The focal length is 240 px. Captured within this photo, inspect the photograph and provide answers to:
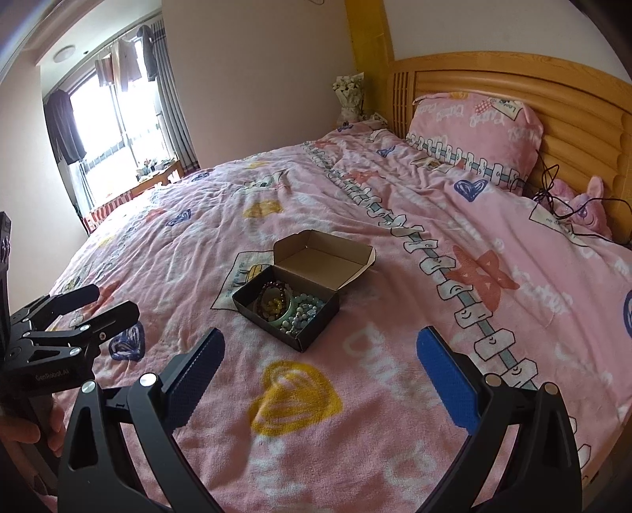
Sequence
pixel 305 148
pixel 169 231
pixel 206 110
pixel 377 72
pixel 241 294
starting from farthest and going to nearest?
1. pixel 206 110
2. pixel 377 72
3. pixel 305 148
4. pixel 169 231
5. pixel 241 294

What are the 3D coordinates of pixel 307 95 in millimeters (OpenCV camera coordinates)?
(-93, -1332, 1639)

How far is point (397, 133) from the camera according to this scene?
52.84 inches

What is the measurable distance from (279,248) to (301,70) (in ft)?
6.032

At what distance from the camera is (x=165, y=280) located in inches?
20.30

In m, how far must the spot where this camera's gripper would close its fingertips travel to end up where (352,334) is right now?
0.229

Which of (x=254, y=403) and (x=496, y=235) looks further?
(x=496, y=235)

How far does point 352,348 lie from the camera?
0.321 m

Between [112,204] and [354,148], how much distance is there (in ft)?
7.308

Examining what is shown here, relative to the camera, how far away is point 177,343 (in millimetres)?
374

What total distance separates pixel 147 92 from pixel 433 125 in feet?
9.315

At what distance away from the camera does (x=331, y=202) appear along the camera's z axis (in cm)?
66.6

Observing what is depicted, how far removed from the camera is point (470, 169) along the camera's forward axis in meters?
0.698

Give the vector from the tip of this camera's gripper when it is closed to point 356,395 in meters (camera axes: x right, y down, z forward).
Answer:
(0.045, 0.127, 0.131)

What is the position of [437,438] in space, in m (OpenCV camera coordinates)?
(0.132, 0.199, 0.192)

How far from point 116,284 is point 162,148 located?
94.25 inches

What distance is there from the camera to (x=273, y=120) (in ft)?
5.644

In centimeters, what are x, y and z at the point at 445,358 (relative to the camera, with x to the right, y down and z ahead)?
(5.1, 4.0, 8.3)

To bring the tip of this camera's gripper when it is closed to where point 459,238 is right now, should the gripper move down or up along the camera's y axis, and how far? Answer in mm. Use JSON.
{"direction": "up", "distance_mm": 85}

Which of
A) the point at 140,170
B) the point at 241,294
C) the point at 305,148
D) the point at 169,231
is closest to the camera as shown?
the point at 241,294

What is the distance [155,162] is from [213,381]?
8.237ft

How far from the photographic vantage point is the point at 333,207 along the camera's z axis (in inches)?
25.46

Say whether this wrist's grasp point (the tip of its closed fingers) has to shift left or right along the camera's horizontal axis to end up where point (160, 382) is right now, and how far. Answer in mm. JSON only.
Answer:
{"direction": "left", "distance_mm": 58}

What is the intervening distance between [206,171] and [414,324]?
1443 millimetres

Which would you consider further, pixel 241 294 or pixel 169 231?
pixel 169 231

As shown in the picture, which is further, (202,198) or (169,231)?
(202,198)

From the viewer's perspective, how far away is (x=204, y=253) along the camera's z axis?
1.866 feet
